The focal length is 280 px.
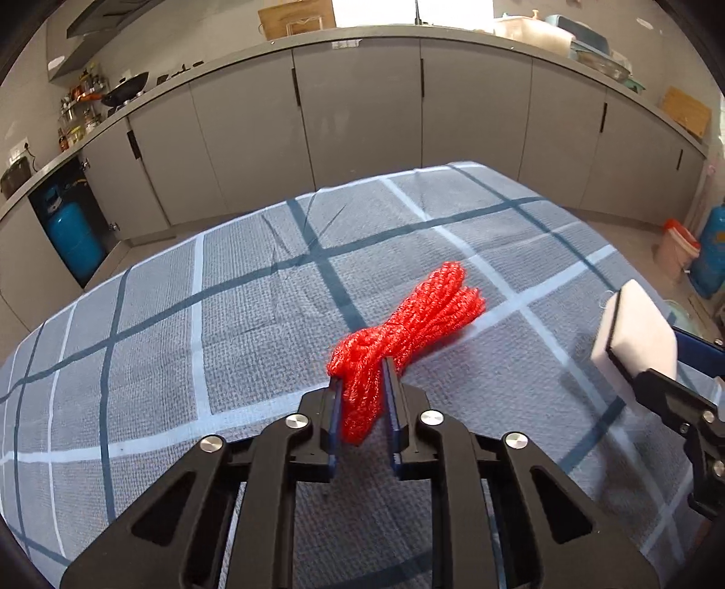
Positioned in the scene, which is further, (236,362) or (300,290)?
(300,290)

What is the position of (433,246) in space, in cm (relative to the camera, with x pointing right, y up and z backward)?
(5.9, 4.1, -21.6)

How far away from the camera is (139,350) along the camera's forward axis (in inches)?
6.66

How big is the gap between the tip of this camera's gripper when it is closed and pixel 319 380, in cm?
2.9

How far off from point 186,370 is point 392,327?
13.5 cm

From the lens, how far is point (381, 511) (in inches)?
3.96

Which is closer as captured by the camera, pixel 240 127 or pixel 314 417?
pixel 314 417

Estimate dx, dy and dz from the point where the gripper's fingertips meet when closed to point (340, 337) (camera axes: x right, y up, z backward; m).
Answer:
(-0.011, 0.011, -0.035)

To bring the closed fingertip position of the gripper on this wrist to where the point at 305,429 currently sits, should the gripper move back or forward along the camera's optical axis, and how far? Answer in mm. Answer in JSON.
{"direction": "back", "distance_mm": 55}

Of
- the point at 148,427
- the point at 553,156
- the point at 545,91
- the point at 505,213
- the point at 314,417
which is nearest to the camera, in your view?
the point at 314,417

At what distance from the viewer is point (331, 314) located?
0.582ft

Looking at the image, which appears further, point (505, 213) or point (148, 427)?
point (505, 213)

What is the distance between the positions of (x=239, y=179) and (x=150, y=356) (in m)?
1.083

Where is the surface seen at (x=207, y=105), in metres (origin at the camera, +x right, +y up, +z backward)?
(-0.586, 0.739, -0.771)

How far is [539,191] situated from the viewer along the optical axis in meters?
1.001

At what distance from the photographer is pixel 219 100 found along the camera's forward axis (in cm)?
76.3

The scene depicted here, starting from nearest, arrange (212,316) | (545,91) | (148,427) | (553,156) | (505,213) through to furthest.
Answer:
1. (148,427)
2. (212,316)
3. (505,213)
4. (545,91)
5. (553,156)

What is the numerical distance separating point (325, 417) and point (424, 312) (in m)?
0.076

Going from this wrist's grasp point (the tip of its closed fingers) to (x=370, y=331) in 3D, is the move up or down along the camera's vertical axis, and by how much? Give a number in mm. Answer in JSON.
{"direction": "up", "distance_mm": 19}

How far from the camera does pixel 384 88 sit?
2.498ft

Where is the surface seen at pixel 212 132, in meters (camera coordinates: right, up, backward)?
(-0.586, 0.659, -0.860)

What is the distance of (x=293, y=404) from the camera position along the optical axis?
138 millimetres

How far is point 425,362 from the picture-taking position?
0.153 metres

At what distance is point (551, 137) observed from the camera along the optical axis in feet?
2.618

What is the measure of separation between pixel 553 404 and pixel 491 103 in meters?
1.060

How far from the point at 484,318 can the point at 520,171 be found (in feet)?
3.671

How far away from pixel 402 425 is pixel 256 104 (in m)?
1.107
